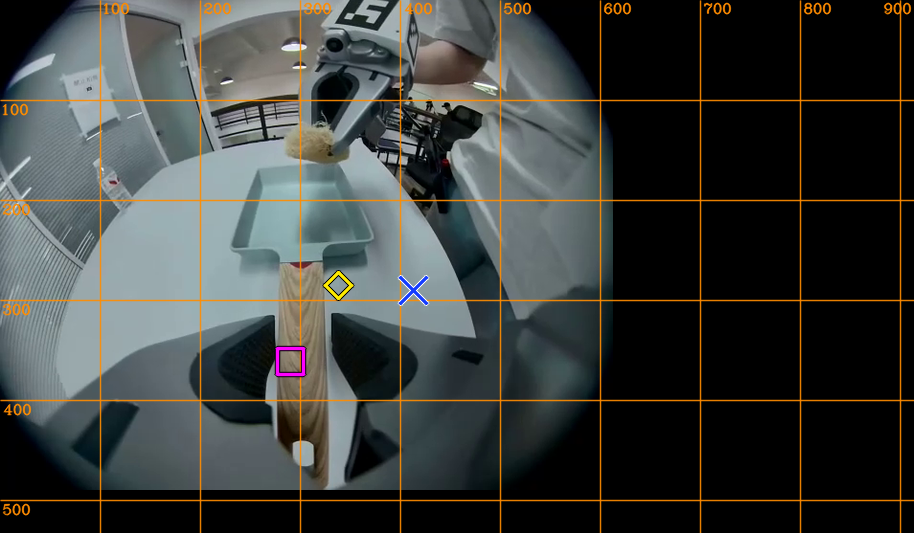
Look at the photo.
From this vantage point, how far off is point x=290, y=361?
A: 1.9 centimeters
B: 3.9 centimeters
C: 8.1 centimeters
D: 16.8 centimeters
C

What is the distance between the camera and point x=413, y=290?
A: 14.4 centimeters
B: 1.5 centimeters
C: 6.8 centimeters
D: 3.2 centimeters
A

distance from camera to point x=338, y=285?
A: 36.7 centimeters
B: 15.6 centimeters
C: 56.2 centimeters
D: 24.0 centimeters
B

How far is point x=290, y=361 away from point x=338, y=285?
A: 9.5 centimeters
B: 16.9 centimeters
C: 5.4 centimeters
A

